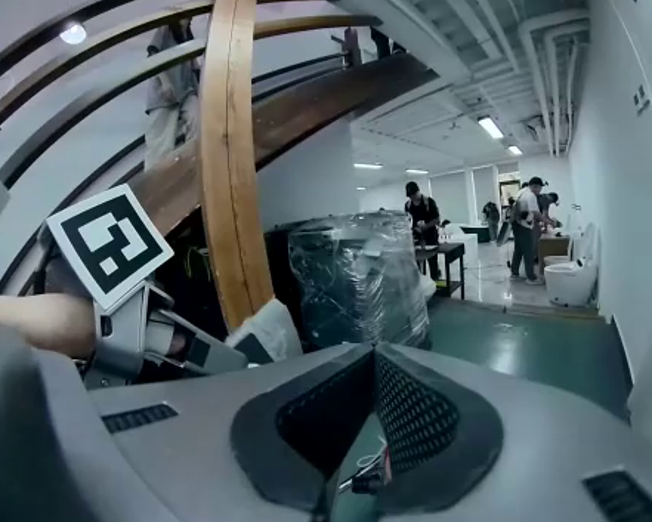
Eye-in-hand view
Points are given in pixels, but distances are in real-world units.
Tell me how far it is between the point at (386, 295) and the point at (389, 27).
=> 5.6 ft
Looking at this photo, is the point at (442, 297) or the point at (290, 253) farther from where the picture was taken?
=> The point at (442, 297)
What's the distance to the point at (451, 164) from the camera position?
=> 12.5 ft
